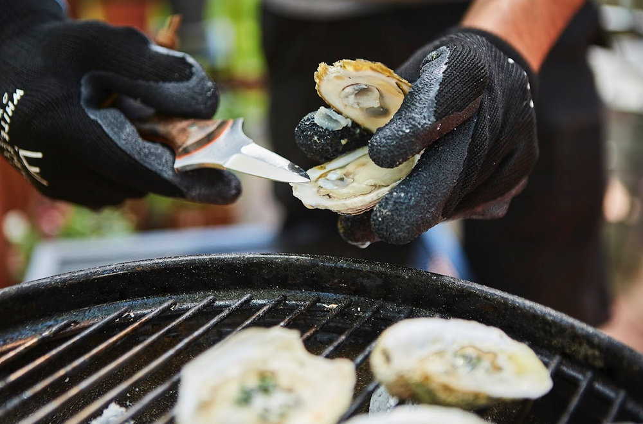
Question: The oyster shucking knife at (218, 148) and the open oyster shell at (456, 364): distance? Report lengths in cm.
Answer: 17 centimeters

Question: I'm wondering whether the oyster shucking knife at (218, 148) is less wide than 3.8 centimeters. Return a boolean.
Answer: true

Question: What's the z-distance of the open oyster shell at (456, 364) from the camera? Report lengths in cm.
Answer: 37 centimeters

